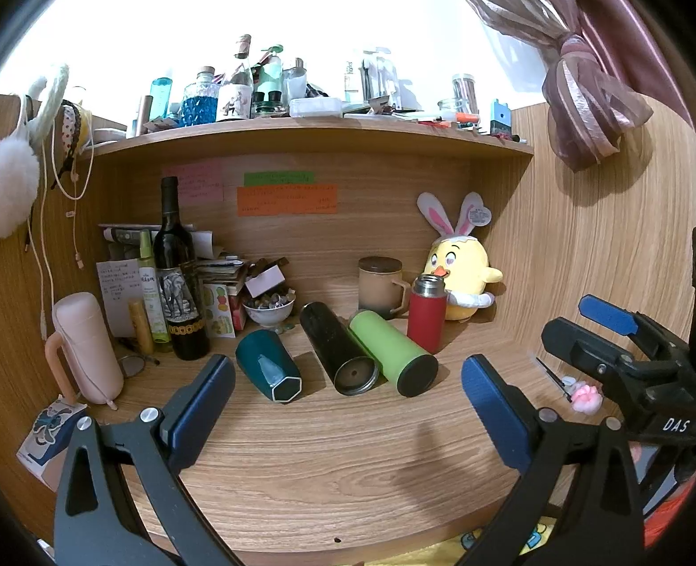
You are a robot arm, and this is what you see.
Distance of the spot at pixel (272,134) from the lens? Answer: Roughly 33.3 cm.
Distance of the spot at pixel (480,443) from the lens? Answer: Roughly 24.7 cm.
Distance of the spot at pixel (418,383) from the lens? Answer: Roughly 33.4 cm.
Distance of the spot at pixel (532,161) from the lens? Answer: Roughly 37.1 cm.
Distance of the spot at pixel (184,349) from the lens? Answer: Roughly 38.3 cm.
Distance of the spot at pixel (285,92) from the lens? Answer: Roughly 36.8 cm.
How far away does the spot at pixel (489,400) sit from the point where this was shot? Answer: Depth: 8.1 cm.
